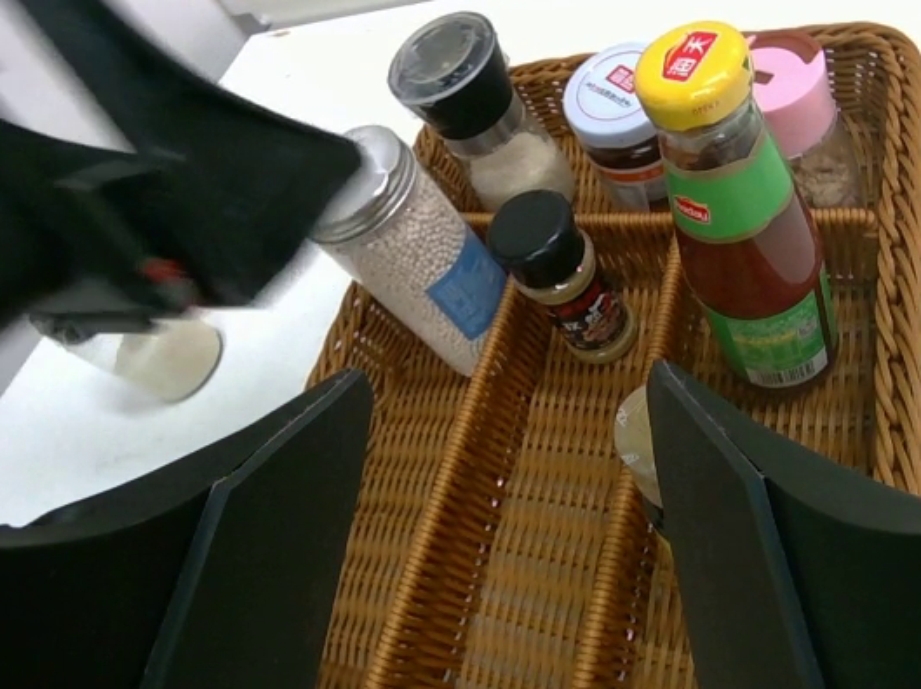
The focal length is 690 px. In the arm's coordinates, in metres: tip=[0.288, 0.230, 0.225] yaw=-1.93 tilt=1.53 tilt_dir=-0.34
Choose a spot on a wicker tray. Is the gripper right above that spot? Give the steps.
Wicker tray: pixel (505, 576)
Where the gripper would land: (703, 591)
Gap right in the picture ≈ -0.092 m
Gap up in the picture ≈ 0.016 m
Picture right, in the arm's axes = (cos(yaw), sin(yaw)) = (cos(-1.93), sin(-1.93)) = (-0.352, -0.936)
Picture up, in the arm's axes = (-sin(yaw), cos(yaw)) = (0.936, -0.352)
Move = gap right × picture right + gap up × picture up = -0.092 × (-0.352, -0.936) + 0.016 × (0.936, -0.352) = (0.047, 0.080) m
Target = tip + move = (0.288, 0.230) + (0.047, 0.080) = (0.335, 0.310) m
Distance to move = √(0.047² + 0.080²) = 0.093 m
Lined up (within 0.02 m)? 0.093 ≥ 0.02, so no
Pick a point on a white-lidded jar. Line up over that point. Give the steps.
White-lidded jar: pixel (390, 228)
Where the gripper would land: (703, 591)
Gap right in the picture ≈ -0.086 m
Gap up in the picture ≈ 0.127 m
Picture right, in the arm's axes = (cos(yaw), sin(yaw)) = (cos(-1.93), sin(-1.93)) = (-0.352, -0.936)
Picture up, in the arm's axes = (-sin(yaw), cos(yaw)) = (0.936, -0.352)
Move = gap right × picture right + gap up × picture up = -0.086 × (-0.352, -0.936) + 0.127 × (0.936, -0.352) = (0.149, 0.036) m
Target = tip + move = (0.288, 0.230) + (0.149, 0.036) = (0.437, 0.266) m
Distance to move = √(0.149² + 0.036²) = 0.153 m
Lined up before the move (within 0.02 m)? 0.153 ≥ 0.02, so no
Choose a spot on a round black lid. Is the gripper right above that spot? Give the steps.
Round black lid: pixel (537, 242)
Where the gripper would land: (703, 591)
Gap right in the picture ≈ -0.027 m
Gap up in the picture ≈ 0.118 m
Picture right, in the arm's axes = (cos(yaw), sin(yaw)) = (cos(-1.93), sin(-1.93)) = (-0.352, -0.936)
Picture up, in the arm's axes = (-sin(yaw), cos(yaw)) = (0.936, -0.352)
Move = gap right × picture right + gap up × picture up = -0.027 × (-0.352, -0.936) + 0.118 × (0.936, -0.352) = (0.120, -0.016) m
Target = tip + move = (0.288, 0.230) + (0.120, -0.016) = (0.408, 0.214) m
Distance to move = √(0.120² + (-0.016)²) = 0.121 m
Lined up (within 0.02 m)? 0.121 ≥ 0.02, so no
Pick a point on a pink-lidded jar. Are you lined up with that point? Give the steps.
Pink-lidded jar: pixel (793, 93)
Where the gripper would land: (703, 591)
Gap right in the picture ≈ 0.087 m
Gap up in the picture ≈ 0.156 m
Picture right, in the arm's axes = (cos(yaw), sin(yaw)) = (cos(-1.93), sin(-1.93)) = (-0.352, -0.936)
Picture up, in the arm's axes = (-sin(yaw), cos(yaw)) = (0.936, -0.352)
Move = gap right × picture right + gap up × picture up = 0.087 × (-0.352, -0.936) + 0.156 × (0.936, -0.352) = (0.115, -0.136) m
Target = tip + move = (0.288, 0.230) + (0.115, -0.136) = (0.403, 0.094) m
Distance to move = √(0.115² + (-0.136)²) = 0.178 m
Lined up (within 0.02 m)? 0.178 ≥ 0.02, so no
